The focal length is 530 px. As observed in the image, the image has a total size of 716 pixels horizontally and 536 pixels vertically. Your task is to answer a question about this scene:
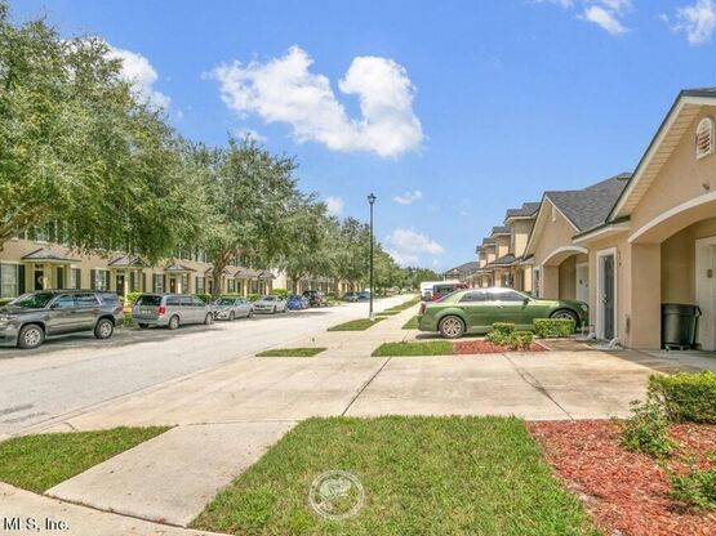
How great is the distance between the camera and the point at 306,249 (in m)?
39.7

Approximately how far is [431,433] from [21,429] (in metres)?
5.36

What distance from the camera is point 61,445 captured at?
231 inches

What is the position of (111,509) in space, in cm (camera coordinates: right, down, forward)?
(-200, 196, 421)

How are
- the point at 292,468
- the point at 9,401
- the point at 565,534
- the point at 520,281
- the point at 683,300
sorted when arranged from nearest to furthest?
the point at 565,534, the point at 292,468, the point at 9,401, the point at 683,300, the point at 520,281

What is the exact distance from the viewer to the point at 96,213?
17099mm

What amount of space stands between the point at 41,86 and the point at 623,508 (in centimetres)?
1872

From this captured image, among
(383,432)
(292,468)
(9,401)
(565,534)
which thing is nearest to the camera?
(565,534)

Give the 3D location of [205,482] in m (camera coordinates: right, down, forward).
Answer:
(-1.37, 1.94, 4.72)

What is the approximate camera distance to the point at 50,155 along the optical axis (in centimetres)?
1456

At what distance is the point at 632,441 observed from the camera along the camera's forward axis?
5.39 m

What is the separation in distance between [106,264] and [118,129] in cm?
2429

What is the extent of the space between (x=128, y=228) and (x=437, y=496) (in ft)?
61.0

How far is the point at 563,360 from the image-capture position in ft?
38.0

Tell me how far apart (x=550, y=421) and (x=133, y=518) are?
468cm

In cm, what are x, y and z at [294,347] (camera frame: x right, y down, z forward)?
(-195, 244, 1620)

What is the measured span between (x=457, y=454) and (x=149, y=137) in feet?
59.5

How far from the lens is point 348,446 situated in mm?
5512

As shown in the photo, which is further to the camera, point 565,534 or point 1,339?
point 1,339

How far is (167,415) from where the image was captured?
24.3 ft

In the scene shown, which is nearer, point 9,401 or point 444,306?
point 9,401

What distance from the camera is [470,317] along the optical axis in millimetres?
17319

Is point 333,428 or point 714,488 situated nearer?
point 714,488
